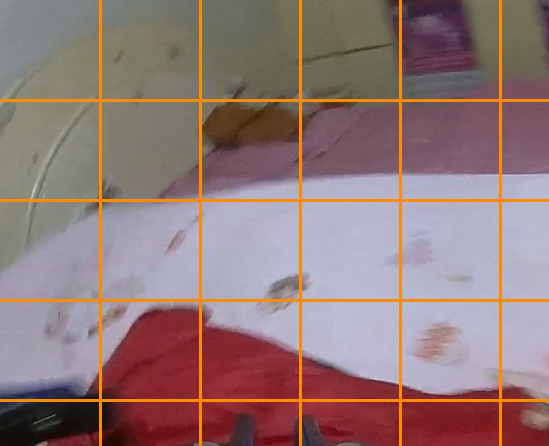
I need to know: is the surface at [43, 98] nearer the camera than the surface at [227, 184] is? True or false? true
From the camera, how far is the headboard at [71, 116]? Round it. 1.3 m
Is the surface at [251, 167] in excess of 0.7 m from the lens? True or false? true
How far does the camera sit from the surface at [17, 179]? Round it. 1.1 m
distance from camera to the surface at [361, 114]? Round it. 1.9 m
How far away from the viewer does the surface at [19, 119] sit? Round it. 1.1 m
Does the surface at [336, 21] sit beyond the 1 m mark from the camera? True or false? true
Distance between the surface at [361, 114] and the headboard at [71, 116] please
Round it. 1.1 m
